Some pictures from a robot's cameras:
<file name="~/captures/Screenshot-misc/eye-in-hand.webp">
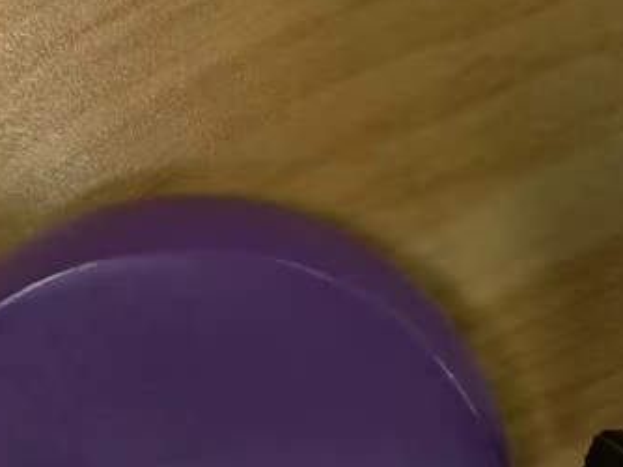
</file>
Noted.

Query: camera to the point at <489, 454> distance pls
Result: That's 8.4 centimetres.
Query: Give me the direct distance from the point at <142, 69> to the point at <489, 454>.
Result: 6.0 centimetres or so.
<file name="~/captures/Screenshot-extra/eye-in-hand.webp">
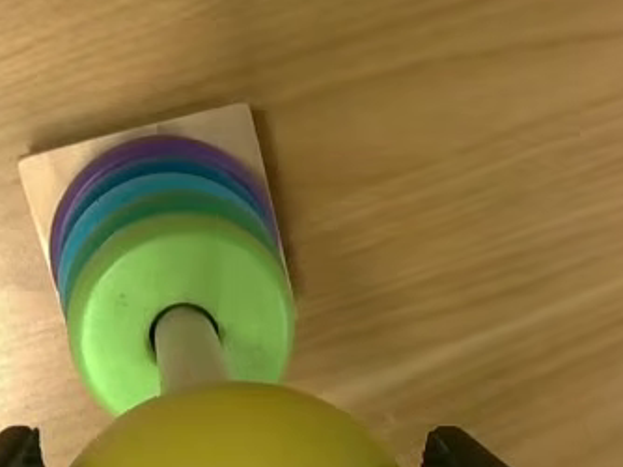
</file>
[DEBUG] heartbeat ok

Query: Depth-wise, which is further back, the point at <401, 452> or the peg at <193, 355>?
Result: The point at <401, 452> sits farther back.
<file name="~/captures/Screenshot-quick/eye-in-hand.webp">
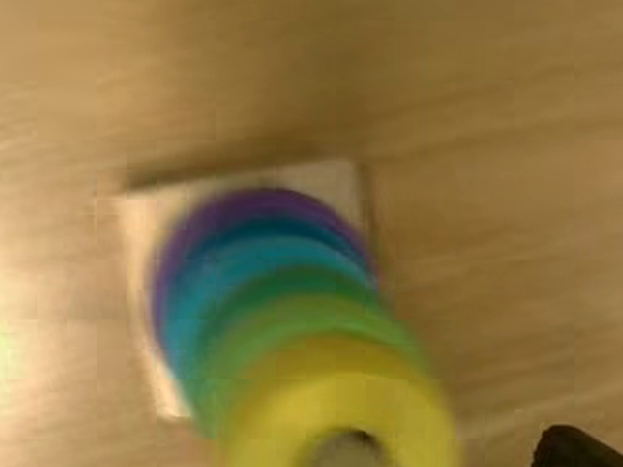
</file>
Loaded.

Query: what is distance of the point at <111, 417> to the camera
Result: About 27.7 centimetres from the camera.
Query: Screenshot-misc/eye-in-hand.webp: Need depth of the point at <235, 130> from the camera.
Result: 9.0 centimetres.
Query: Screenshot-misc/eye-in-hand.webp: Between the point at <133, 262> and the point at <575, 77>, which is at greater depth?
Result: The point at <575, 77> sits farther back.
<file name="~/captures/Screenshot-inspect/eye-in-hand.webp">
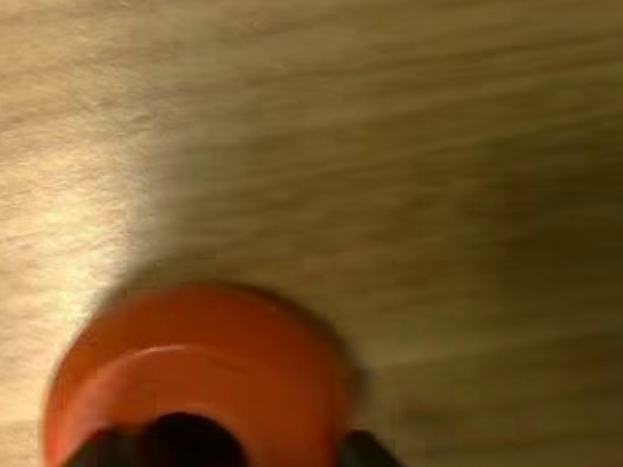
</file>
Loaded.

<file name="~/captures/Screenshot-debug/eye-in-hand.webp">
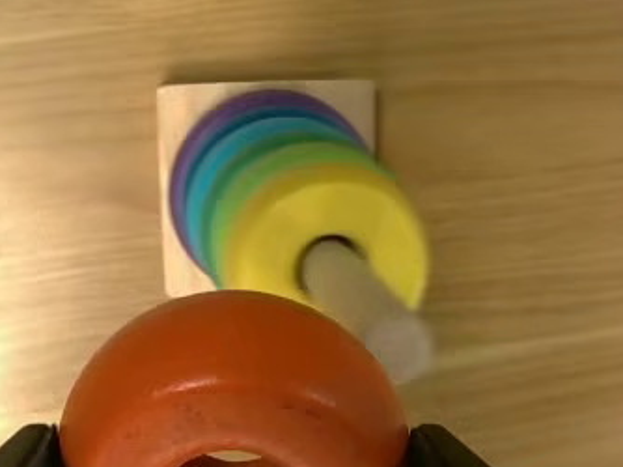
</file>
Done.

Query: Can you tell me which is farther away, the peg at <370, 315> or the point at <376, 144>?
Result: The point at <376, 144> is further away.
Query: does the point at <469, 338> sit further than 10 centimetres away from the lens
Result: Yes
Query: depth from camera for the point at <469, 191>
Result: Looks like 32.4 centimetres.
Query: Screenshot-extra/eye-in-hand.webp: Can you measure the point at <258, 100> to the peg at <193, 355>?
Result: Straight line: 15.5 centimetres.
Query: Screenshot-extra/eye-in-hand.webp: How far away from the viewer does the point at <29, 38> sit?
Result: The depth is 25.2 centimetres.
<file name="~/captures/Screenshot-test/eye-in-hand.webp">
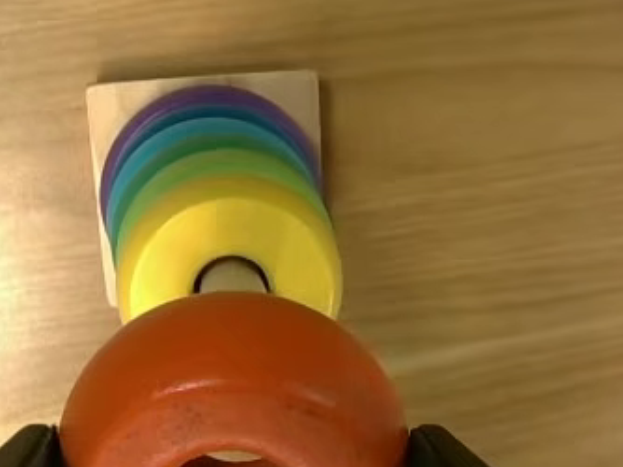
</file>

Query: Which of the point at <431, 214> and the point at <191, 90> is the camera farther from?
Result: I think the point at <431, 214>.
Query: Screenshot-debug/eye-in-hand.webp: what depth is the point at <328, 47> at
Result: The camera is 30.0 centimetres from the point at <328, 47>.
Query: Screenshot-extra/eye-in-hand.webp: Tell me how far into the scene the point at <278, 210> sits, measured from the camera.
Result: 28.7 centimetres or so.
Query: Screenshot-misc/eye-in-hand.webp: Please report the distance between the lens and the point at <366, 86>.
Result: Estimated at 9.1 centimetres.
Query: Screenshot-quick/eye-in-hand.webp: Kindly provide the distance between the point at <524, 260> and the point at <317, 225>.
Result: The distance is about 11.6 centimetres.
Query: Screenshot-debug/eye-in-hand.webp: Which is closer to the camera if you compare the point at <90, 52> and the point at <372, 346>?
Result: Going with the point at <372, 346>.
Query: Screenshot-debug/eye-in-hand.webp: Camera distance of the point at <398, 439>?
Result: The depth is 9.2 centimetres.
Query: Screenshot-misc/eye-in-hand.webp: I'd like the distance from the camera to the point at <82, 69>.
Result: Approximately 8.6 centimetres.
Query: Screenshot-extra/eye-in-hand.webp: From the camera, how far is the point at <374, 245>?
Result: Roughly 30.0 centimetres from the viewpoint.
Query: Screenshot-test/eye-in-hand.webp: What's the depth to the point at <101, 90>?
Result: I'd say 25.4 centimetres.
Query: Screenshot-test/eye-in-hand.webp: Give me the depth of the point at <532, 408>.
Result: Estimated at 33.5 centimetres.
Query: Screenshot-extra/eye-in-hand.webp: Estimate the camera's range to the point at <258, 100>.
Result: Around 27.7 centimetres.
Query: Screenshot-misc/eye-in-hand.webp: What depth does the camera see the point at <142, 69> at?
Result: About 8.7 centimetres from the camera.
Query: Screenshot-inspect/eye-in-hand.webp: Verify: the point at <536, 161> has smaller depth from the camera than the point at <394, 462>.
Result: No
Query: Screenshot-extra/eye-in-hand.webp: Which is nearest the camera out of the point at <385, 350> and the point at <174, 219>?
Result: Pretty sure it's the point at <174, 219>.
